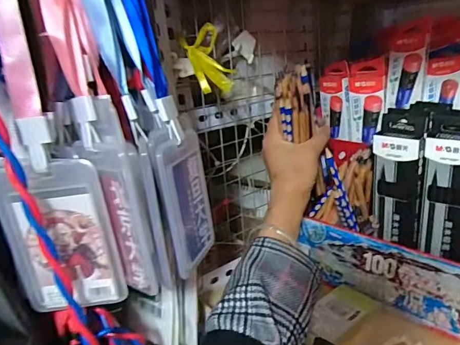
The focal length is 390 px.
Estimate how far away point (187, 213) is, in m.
0.324
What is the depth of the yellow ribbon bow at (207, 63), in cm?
41.6
